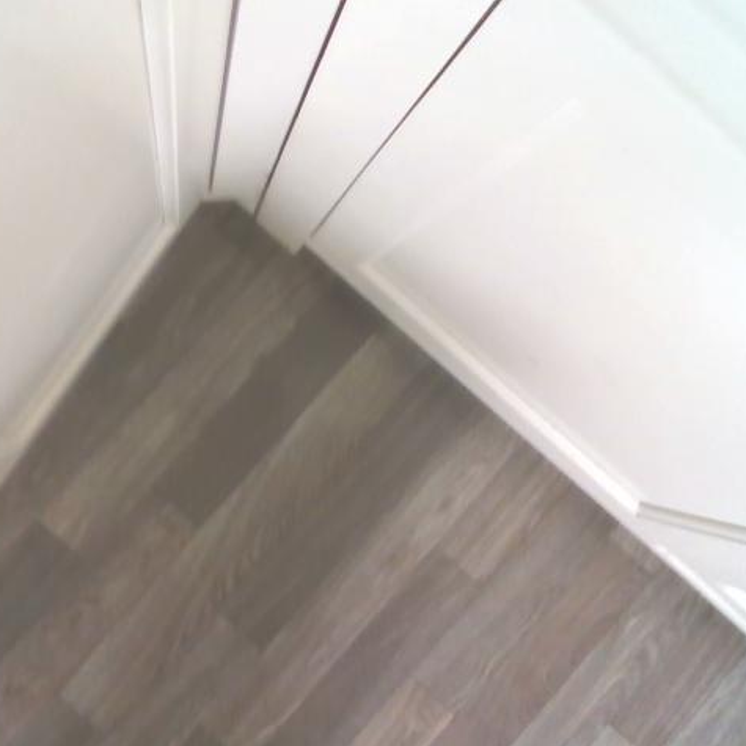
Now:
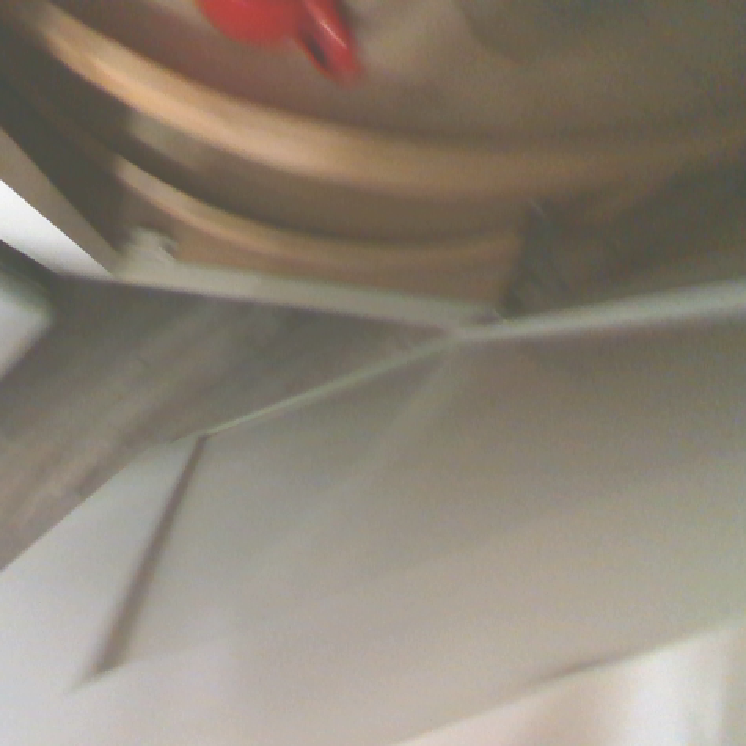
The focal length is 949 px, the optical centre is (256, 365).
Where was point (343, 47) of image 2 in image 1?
out of view
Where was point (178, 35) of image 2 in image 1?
out of view
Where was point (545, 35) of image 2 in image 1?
out of view
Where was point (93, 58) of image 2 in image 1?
out of view
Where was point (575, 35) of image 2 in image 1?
out of view
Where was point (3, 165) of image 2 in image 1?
out of view
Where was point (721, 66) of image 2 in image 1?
out of view
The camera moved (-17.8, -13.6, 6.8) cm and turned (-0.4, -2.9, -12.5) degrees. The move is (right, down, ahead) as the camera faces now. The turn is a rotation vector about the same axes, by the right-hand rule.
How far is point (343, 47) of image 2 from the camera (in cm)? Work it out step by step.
Same point in image 1: out of view, so can't triangulate
Depth by eye: about 43.6 cm
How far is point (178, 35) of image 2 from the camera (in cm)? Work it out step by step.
Same point in image 1: out of view, so can't triangulate
Depth by eye: about 46.5 cm
